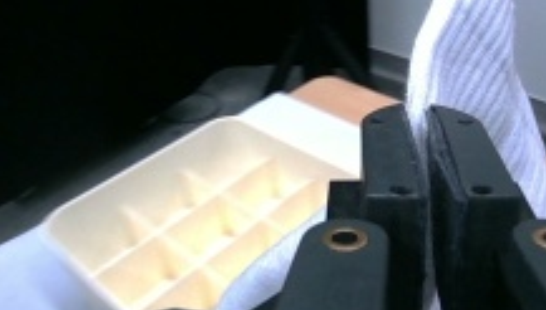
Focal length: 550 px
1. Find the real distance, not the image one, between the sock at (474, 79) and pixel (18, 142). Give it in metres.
1.33 m
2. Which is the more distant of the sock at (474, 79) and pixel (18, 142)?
pixel (18, 142)
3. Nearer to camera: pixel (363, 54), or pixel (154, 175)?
pixel (154, 175)
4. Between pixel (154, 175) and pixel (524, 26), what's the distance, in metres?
1.31 m
